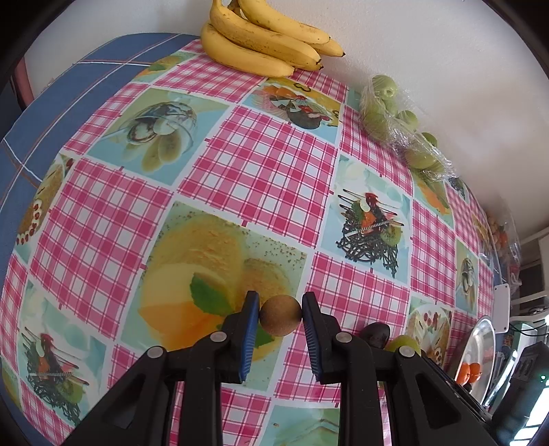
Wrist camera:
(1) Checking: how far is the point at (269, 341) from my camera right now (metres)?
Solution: 0.138 metres
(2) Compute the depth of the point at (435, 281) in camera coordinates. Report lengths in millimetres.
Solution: 211 millimetres
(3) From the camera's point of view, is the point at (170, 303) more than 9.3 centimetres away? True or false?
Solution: true
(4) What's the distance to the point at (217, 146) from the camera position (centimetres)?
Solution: 16.9 centimetres
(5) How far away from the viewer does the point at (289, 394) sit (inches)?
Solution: 5.1 inches
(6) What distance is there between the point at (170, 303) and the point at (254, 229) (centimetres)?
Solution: 8.2 centimetres
